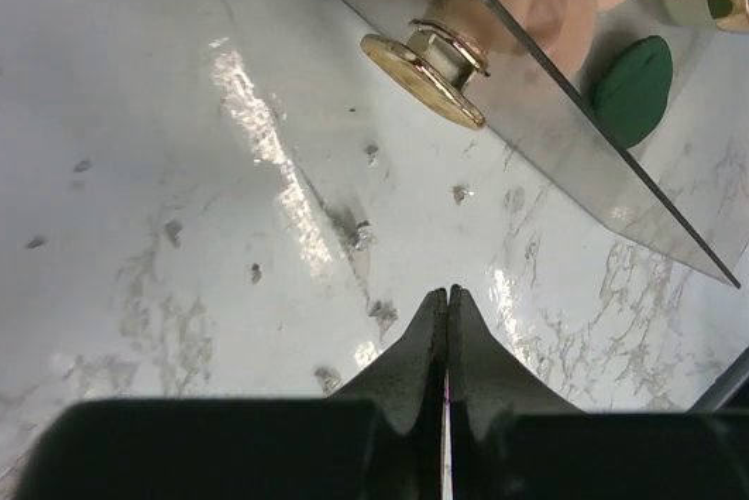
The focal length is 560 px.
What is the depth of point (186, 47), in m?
0.149
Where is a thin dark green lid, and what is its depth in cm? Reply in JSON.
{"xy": [629, 100], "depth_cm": 24.7}
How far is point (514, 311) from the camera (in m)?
0.271
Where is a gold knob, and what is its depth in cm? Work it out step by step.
Pixel: (437, 62)
Edges: (413, 95), (457, 34)
Apparent size = √((457 - 413)² + (95 - 34)²) = 75 px
Actual size ≈ 2.1 cm
Depth = focal length · actual size / apparent size = 560 · 2.1 / 75 = 15.7 cm
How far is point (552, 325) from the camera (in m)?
0.294
